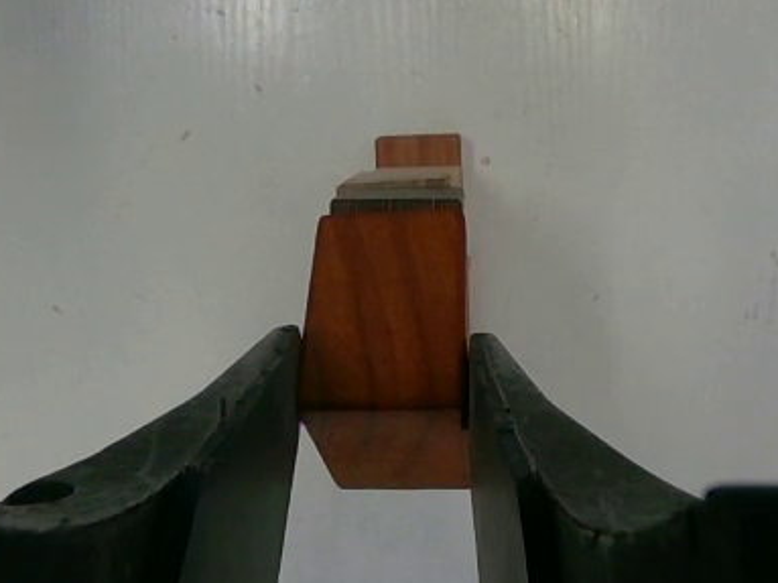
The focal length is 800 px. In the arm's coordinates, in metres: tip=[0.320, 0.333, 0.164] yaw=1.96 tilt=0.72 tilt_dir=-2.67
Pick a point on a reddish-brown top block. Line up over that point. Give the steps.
Reddish-brown top block: at (389, 299)
Spot straight below the gripper: (384, 348)
Error right in the picture ~ 0.001 m
Error up in the picture ~ 0.008 m
Picture right, in the arm's axes = (cos(yaw), sin(yaw)) = (cos(1.96), sin(1.96)) = (-0.379, 0.925)
Picture up, in the arm's axes = (-sin(yaw), cos(yaw)) = (-0.925, -0.379)
Move = error right * picture right + error up * picture up = 0.001 * (-0.379, 0.925) + 0.008 * (-0.925, -0.379) = (-0.008, -0.002) m
New position = tip + move = (0.320, 0.333) + (-0.008, -0.002) = (0.312, 0.331) m
Distance to move = sqrt((-0.008)**2 + (-0.002)**2) = 0.008 m
Lined up before moving (within 0.02 m)? 0.008 < 0.02, so yes
